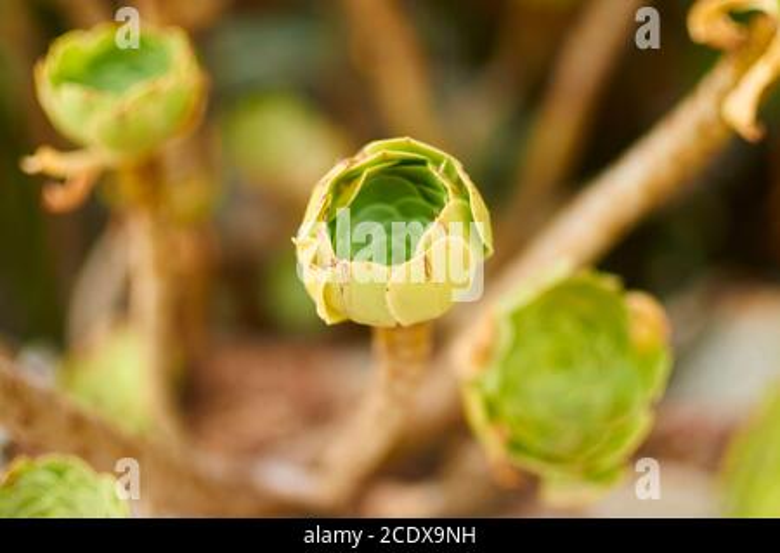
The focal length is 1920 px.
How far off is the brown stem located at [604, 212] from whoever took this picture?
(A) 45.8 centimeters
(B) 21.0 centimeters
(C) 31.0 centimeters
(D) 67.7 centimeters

A

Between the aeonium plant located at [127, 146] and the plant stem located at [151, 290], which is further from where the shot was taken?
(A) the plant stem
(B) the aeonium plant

A

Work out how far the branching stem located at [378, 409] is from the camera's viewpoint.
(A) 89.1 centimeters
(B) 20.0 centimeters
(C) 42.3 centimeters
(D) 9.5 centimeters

C

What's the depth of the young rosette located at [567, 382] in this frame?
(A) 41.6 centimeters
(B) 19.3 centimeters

A

